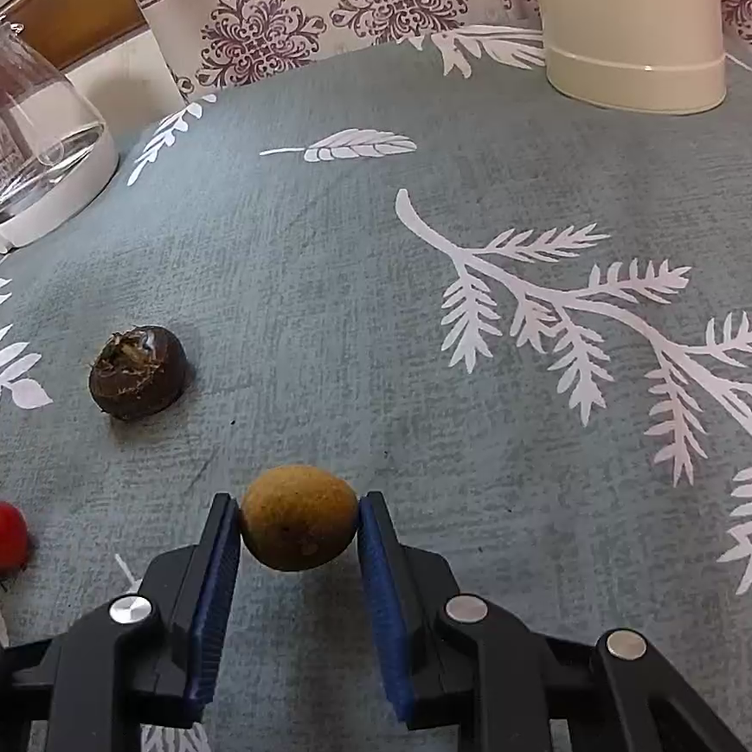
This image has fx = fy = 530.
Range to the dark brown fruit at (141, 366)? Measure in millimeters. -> Roughly 193mm
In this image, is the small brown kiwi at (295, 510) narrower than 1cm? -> No
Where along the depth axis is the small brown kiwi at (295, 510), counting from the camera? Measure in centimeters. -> Roughly 11.1cm
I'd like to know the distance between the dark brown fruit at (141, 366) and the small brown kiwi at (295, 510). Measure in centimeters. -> Roughly 10.5cm
